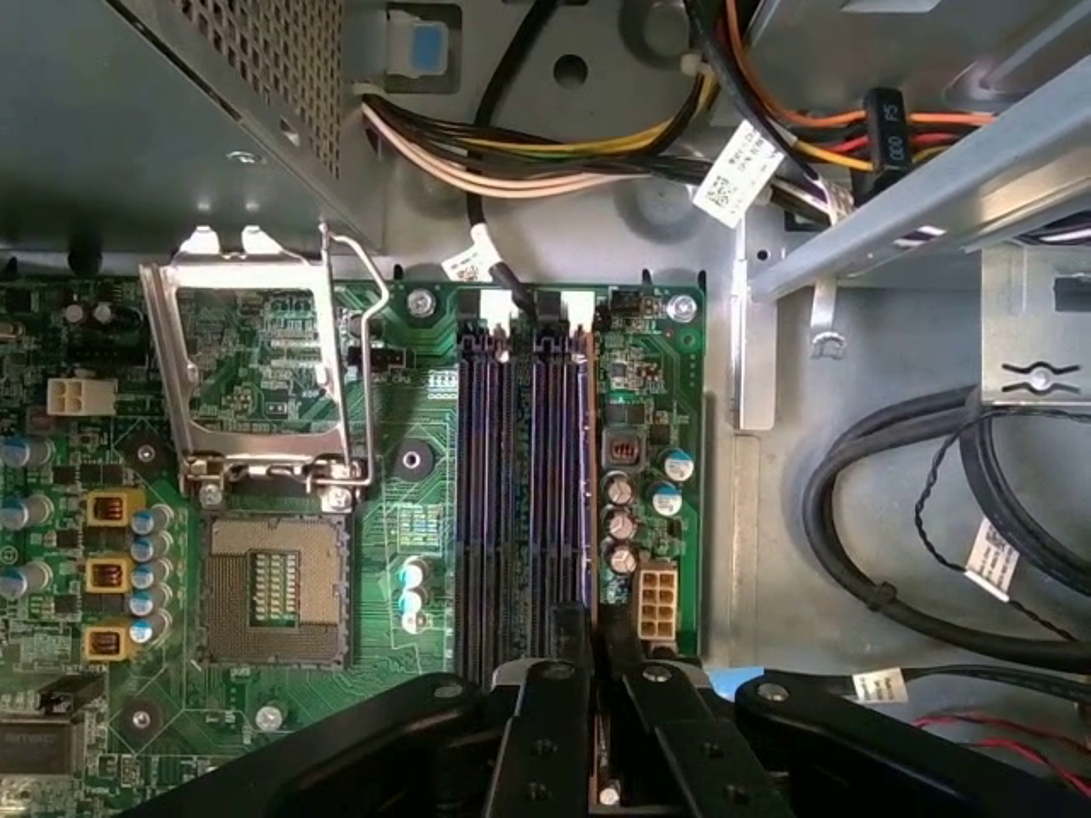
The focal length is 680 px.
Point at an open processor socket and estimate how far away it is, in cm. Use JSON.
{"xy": [275, 581], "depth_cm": 18.7}
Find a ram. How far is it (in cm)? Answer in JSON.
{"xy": [592, 495], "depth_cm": 18.0}
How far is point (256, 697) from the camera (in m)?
0.188
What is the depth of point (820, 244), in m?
0.141
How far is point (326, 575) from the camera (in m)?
0.186
